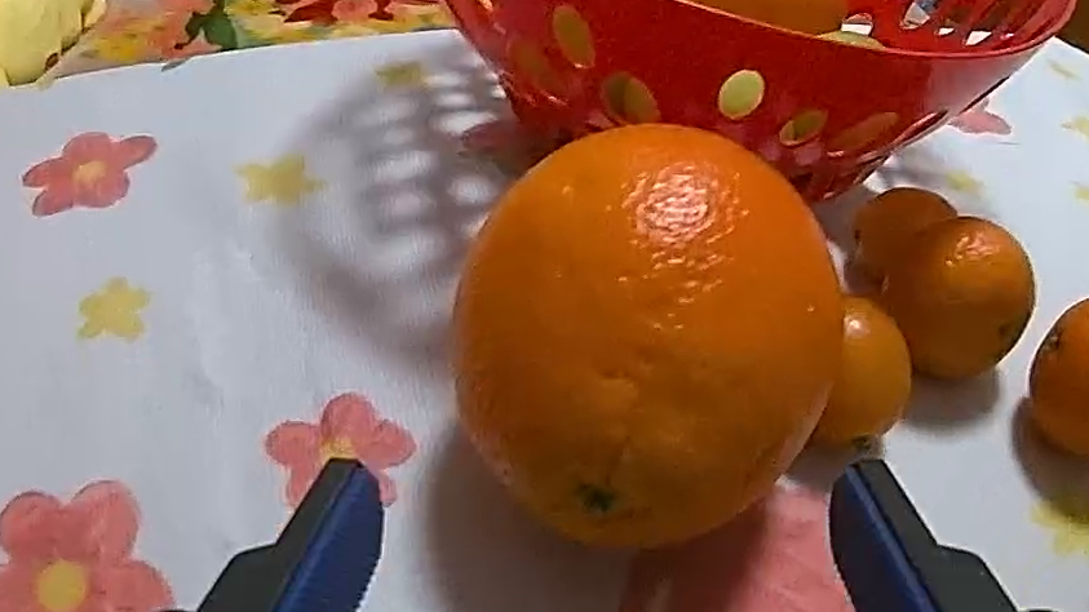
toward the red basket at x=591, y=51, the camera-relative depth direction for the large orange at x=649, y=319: farther
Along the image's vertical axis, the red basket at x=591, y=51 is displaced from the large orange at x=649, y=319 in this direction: up.
